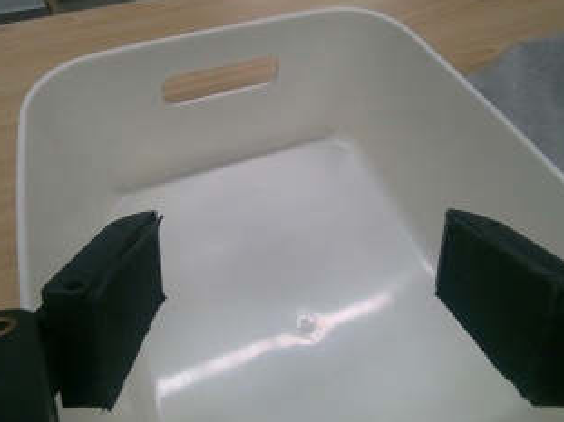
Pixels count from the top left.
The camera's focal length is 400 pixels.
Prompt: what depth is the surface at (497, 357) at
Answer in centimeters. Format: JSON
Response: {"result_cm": 8.2}

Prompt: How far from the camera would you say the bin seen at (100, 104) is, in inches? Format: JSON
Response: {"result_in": 7.9}

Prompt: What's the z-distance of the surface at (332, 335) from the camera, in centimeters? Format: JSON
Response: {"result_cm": 21.8}

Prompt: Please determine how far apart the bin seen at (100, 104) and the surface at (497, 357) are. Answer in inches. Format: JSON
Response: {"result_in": 8.0}

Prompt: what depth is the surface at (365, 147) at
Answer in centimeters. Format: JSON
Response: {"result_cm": 28.3}

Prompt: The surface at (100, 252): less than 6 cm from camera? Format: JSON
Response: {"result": false}

